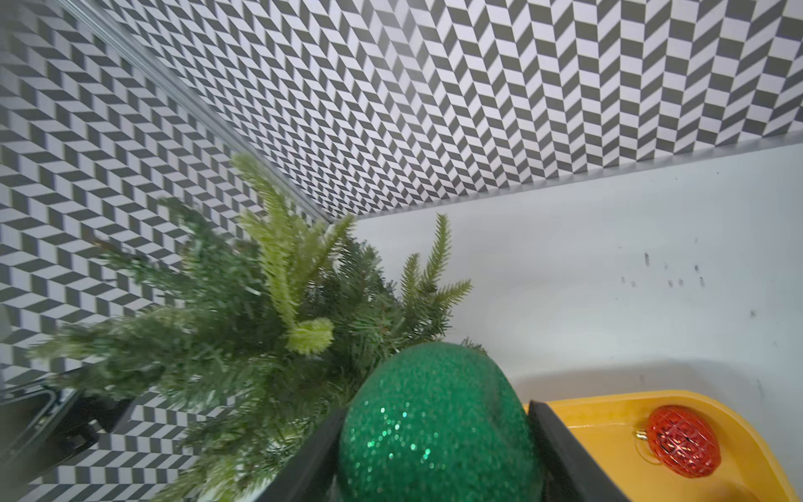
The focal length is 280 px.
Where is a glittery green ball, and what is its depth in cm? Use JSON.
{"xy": [436, 440], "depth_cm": 6.7}
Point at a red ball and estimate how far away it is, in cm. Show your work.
Pixel: (684, 445)
Edge pixels: (666, 465), (701, 418)
Apparent size = sqrt((701 - 666)**2 + (465 - 418)**2) = 59 px
True size ~ 5.4 cm
Distance = focal length * true size / apparent size = 280 * 5.4 / 59 = 25.6 cm
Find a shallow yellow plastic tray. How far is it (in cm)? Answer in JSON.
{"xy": [603, 421], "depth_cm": 31.6}
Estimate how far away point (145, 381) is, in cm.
14.2
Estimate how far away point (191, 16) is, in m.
0.490
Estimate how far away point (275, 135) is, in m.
0.668
